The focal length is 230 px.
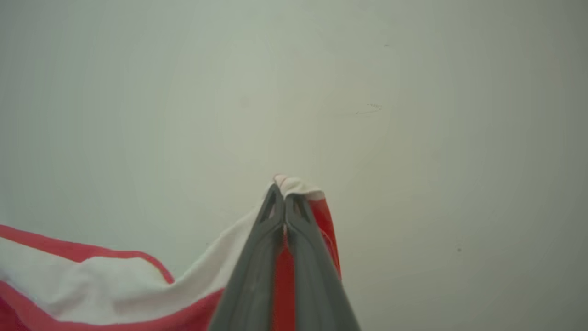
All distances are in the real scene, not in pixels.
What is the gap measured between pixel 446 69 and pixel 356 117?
174mm

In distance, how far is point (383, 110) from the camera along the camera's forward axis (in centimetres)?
43.6

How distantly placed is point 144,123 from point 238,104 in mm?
273

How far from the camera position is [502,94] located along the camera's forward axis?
37.8 cm

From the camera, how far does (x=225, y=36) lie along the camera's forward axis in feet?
1.806

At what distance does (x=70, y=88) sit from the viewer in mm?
566

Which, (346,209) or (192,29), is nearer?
(346,209)

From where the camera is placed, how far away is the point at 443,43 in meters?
0.394

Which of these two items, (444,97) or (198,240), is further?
(198,240)

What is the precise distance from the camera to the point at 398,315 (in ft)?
1.568

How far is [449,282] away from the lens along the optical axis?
44.1cm

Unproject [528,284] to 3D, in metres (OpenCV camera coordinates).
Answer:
(0.441, 0.193, 0.400)

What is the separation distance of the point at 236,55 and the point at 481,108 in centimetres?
52.8

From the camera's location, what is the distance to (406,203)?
446 mm

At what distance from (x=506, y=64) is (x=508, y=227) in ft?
0.952

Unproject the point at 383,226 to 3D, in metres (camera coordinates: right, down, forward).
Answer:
(0.184, 0.091, 0.464)
